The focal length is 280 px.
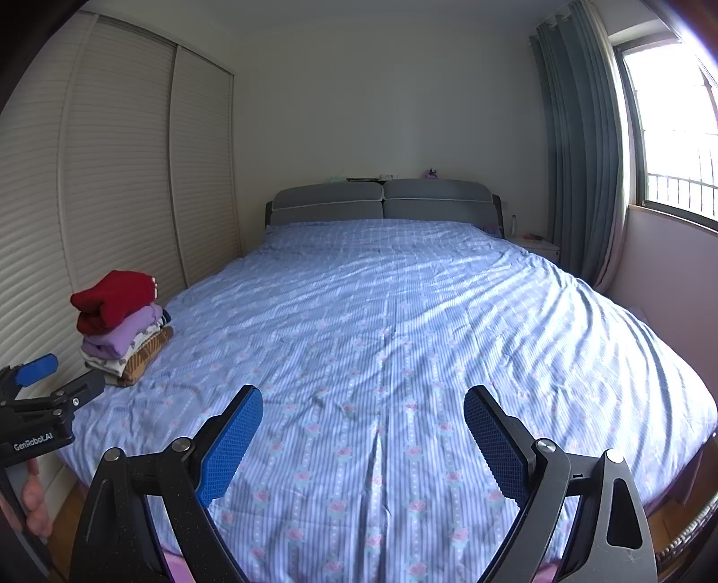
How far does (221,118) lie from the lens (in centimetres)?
179.5

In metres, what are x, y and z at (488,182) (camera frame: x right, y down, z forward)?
(1.100, -1.116, 2.085)

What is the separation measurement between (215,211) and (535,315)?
233.3 cm

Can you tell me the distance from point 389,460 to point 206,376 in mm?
406

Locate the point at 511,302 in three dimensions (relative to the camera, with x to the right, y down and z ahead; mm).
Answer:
(438, -19, 737)

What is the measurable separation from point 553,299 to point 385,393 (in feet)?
2.124

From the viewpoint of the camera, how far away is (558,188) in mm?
1746

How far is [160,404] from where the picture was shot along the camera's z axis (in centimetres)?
41.9

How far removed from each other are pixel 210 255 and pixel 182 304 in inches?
51.53

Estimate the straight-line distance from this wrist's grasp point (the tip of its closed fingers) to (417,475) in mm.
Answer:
278

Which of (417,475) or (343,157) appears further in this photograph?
(343,157)

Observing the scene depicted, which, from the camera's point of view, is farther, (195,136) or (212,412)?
(195,136)

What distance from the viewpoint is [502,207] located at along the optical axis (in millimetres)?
2153

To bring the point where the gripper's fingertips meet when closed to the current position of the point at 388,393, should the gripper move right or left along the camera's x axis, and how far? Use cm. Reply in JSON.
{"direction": "right", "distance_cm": 4.3}

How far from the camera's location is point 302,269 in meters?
1.122

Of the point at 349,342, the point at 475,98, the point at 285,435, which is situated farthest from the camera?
the point at 475,98

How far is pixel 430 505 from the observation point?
0.914ft

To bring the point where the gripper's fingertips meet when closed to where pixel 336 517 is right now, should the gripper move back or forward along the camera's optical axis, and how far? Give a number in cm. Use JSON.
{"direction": "forward", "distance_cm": 14.6}

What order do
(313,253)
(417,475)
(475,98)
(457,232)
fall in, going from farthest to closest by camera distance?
(475,98) > (457,232) > (313,253) > (417,475)

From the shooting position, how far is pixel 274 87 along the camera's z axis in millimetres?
1846

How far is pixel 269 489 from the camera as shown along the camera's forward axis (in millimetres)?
303

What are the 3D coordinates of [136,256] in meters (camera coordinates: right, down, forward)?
(-1.317, -0.304, 1.183)

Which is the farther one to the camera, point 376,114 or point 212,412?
point 376,114

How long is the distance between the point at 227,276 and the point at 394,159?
5.616 feet

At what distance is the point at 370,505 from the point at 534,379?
375 mm

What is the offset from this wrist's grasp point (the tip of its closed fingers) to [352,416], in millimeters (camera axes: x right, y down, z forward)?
(-18, 137, 292)

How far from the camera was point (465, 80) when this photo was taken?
1710 millimetres
